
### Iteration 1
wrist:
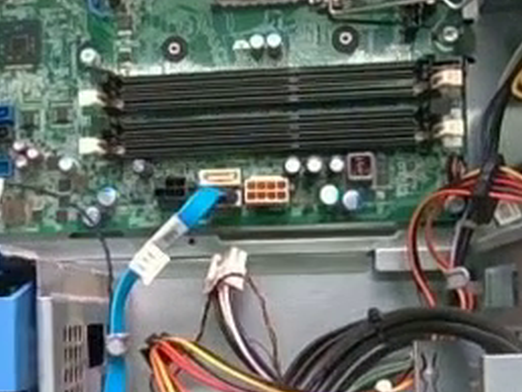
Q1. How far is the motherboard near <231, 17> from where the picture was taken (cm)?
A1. Maybe 36.6 cm.

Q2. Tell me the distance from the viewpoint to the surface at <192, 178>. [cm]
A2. The surface at <192, 178> sits about 35.5 cm away.

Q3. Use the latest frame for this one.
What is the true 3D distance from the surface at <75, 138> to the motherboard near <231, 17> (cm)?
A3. My estimate is 8.8 cm.

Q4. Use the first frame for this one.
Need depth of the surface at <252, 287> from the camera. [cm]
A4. 35.8 cm from the camera.


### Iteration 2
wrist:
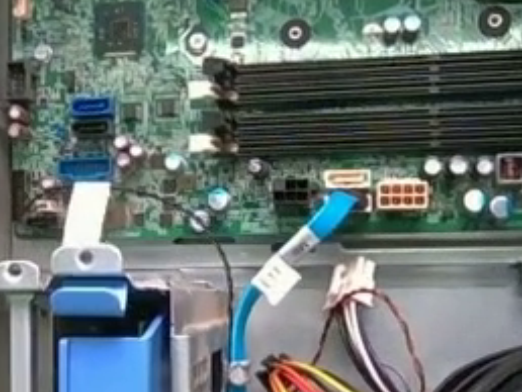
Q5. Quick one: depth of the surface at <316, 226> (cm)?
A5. Roughly 27.2 cm from the viewpoint.

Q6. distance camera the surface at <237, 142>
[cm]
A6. 32.1 cm from the camera.

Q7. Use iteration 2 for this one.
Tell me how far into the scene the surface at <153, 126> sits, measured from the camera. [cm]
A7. It's 33.1 cm away.

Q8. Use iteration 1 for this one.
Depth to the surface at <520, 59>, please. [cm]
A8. 34.5 cm or so.

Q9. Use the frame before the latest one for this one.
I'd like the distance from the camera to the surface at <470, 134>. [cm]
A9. The camera is 35.9 cm from the surface at <470, 134>.

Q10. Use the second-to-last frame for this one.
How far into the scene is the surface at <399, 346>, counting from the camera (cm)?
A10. Roughly 30.7 cm from the viewpoint.

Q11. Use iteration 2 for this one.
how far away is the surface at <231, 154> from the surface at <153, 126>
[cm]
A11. I get 3.5 cm.

